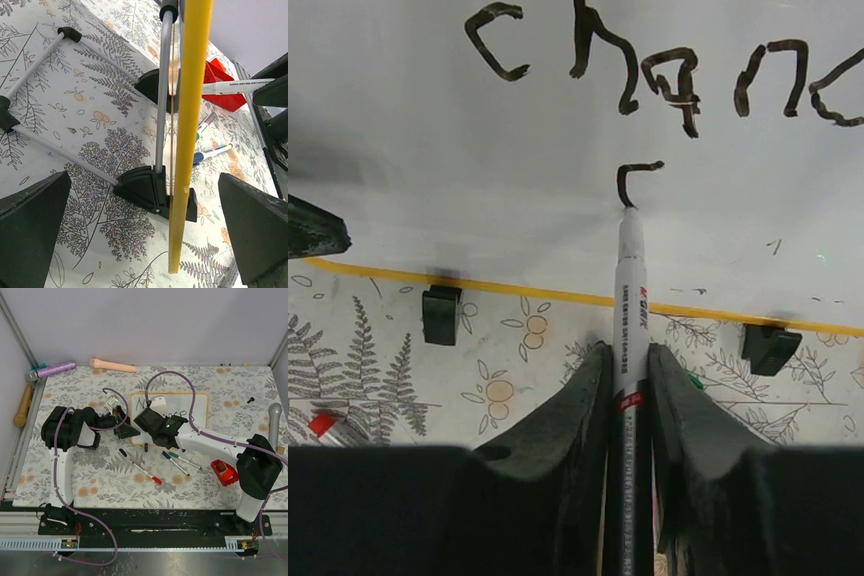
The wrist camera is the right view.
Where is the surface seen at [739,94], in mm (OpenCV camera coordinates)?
(46, -54, 141)

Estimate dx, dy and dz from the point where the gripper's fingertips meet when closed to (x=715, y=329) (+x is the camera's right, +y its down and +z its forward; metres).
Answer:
(0.055, 0.001, 0.110)

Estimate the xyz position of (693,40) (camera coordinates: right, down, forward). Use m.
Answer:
(0.030, -0.063, 0.130)

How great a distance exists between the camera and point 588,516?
0.07 meters

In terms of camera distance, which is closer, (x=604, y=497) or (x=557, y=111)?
(x=604, y=497)

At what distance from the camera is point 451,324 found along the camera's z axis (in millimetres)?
223

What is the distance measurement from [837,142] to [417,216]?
0.475 ft

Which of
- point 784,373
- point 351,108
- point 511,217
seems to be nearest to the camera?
point 351,108

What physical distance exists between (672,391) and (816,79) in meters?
0.10

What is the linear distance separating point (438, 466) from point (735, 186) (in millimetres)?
156

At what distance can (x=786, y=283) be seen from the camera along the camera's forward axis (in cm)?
21.4

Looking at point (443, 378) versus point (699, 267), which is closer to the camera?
point (699, 267)

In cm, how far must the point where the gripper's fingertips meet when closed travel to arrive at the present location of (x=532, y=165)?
7.0

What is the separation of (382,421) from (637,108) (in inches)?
7.47

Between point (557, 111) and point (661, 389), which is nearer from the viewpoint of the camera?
point (661, 389)

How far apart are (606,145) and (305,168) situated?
0.10m

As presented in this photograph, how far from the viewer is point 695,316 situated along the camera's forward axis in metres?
0.24

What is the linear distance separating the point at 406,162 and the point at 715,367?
17.3 centimetres

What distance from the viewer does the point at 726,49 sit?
0.13m

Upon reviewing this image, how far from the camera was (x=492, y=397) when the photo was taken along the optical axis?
256 millimetres

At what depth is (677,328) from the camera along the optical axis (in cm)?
25.7

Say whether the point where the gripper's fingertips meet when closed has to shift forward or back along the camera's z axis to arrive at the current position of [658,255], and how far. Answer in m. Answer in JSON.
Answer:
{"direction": "forward", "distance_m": 0.056}

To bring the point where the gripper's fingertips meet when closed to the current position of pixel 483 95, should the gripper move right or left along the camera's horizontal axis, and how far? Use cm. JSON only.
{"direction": "left", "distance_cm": 4.2}

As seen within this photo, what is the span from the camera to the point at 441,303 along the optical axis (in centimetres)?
21.6

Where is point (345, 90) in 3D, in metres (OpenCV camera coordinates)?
(-0.064, -0.055, 0.152)

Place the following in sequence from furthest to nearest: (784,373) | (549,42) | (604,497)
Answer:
(784,373), (549,42), (604,497)

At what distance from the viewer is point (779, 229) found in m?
0.19
